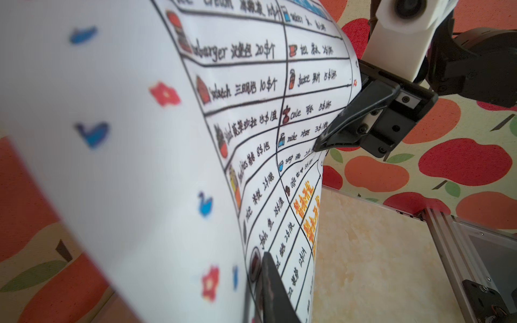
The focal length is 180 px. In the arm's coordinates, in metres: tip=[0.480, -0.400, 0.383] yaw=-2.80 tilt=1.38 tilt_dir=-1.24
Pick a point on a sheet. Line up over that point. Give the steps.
Sheet: at (196, 80)
Going straight down, the gripper lands at: (255, 260)
Error right in the image ≈ -0.023 m
Error up in the image ≈ 0.013 m
Image right, in the arm's axes = (cos(yaw), sin(yaw)) = (cos(-2.80), sin(-2.80)) = (-0.942, -0.335)
Image up, in the arm's axes = (-sin(yaw), cos(yaw)) = (0.335, -0.942)
Move = error right × image right + error up × image up = -0.023 × (-0.942, -0.335) + 0.013 × (0.335, -0.942) = (0.026, -0.005) m
New position = tip + move = (0.480, -0.400) + (0.026, -0.005) = (0.506, -0.405) m
Distance to move = √(0.026² + (-0.005)²) = 0.026 m
Already lined up (within 0.02 m)? 0.026 ≥ 0.02, so no
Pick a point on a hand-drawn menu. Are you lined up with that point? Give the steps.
Hand-drawn menu: at (275, 77)
Going straight down, the gripper lands at: (255, 260)
Error right in the image ≈ 0.005 m
Error up in the image ≈ 0.048 m
Image right, in the arm's axes = (cos(yaw), sin(yaw)) = (cos(-2.80), sin(-2.80)) = (-0.942, -0.335)
Image up, in the arm's axes = (-sin(yaw), cos(yaw)) = (0.335, -0.942)
Move = error right × image right + error up × image up = 0.005 × (-0.942, -0.335) + 0.048 × (0.335, -0.942) = (0.011, -0.047) m
New position = tip + move = (0.480, -0.400) + (0.011, -0.047) = (0.491, -0.447) m
Distance to move = √(0.011² + (-0.047)²) = 0.048 m
Lined up (within 0.02 m)? 0.048 ≥ 0.02, so no
